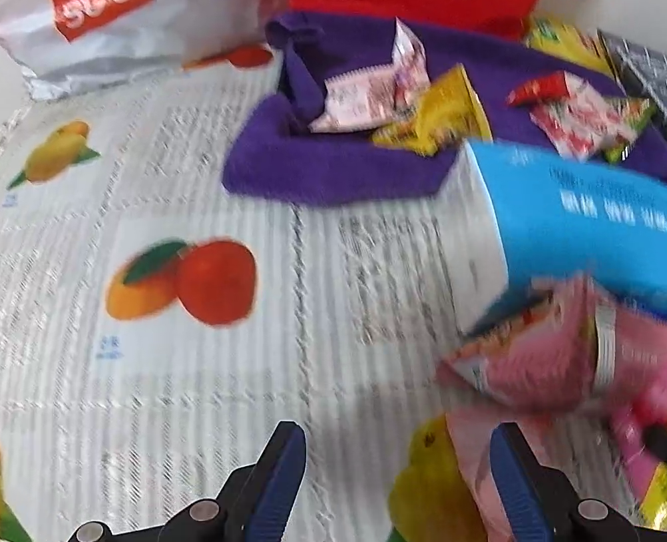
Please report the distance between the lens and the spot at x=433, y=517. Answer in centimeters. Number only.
14.1
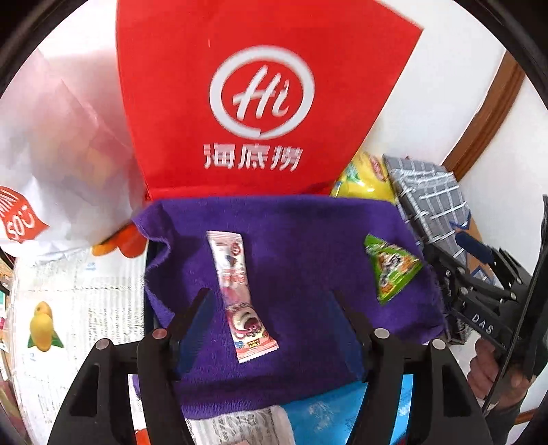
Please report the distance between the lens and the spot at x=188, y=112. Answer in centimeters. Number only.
13.6
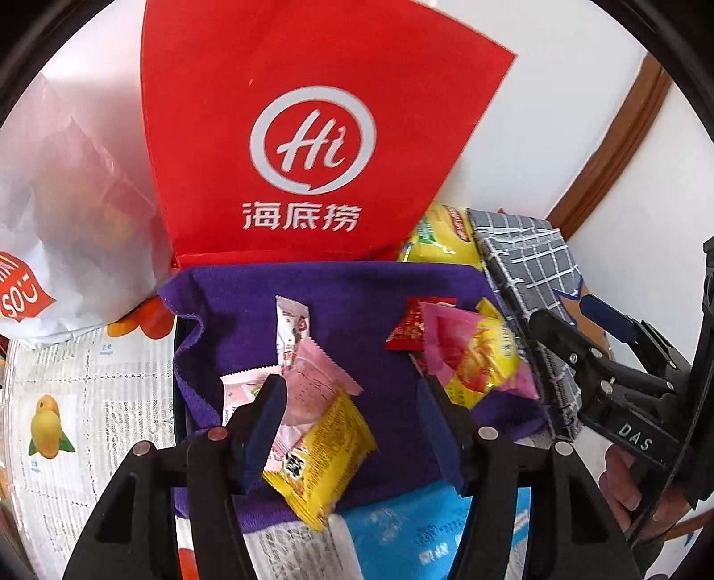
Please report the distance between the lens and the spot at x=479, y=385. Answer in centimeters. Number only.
18.8
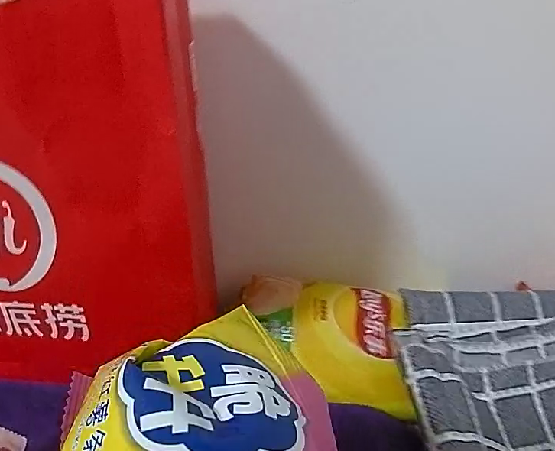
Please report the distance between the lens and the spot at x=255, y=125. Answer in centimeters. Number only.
31.9
